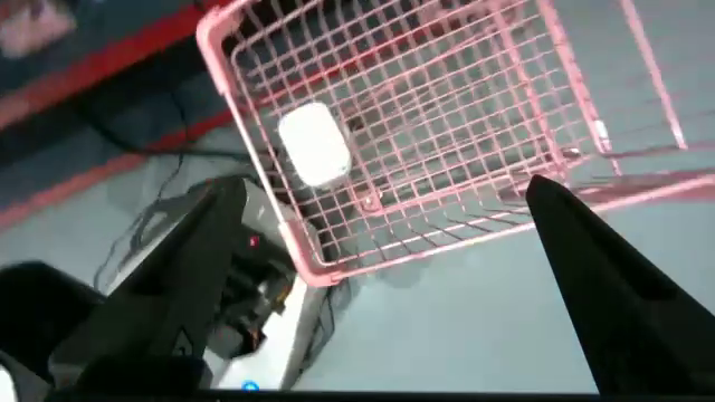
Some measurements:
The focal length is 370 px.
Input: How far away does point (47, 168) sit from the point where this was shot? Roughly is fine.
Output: about 118 centimeters
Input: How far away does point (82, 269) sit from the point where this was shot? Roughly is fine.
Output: about 131 centimeters
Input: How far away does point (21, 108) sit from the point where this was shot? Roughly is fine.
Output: about 70 centimeters
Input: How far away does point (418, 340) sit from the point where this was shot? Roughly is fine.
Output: about 105 centimeters
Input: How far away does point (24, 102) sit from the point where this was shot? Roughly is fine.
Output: about 70 centimeters
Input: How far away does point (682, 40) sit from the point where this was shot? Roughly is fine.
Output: about 101 centimeters
